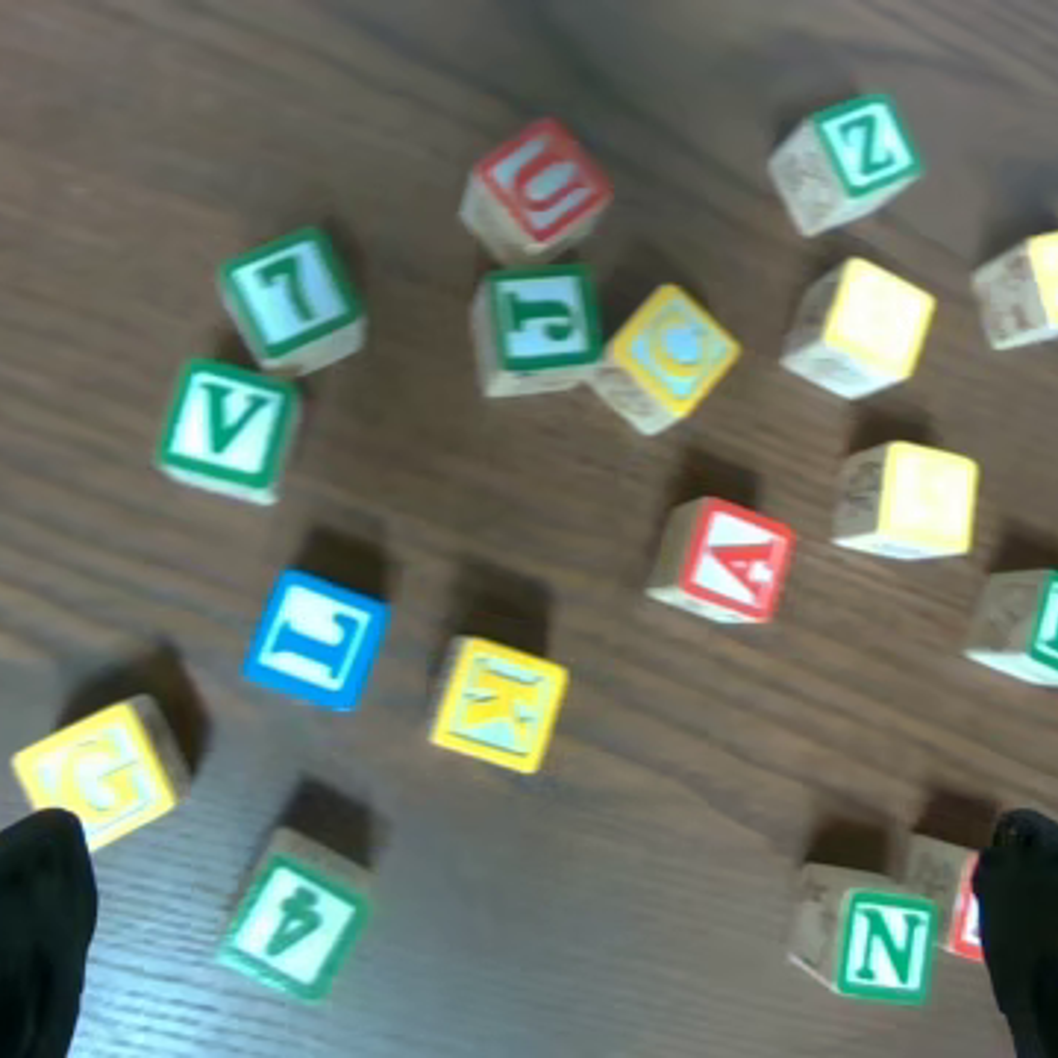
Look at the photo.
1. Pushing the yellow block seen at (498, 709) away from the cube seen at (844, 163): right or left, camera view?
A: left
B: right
A
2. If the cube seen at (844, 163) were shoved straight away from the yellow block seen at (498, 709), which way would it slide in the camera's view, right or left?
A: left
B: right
B
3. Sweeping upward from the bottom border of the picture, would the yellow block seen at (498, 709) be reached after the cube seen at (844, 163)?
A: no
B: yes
A
